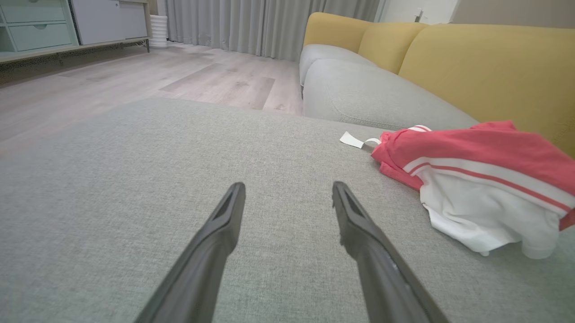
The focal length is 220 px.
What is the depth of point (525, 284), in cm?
16.5
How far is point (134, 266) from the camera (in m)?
0.146
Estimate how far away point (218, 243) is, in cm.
7.4
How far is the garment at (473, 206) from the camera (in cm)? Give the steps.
Real span ≈ 11.0 cm
Edges: (473, 125), (473, 250)
Apparent span = 250 - 125 = 125 px
Depth = focal length · real span / apparent span = 220 · 11.0 / 125 = 19.4 cm
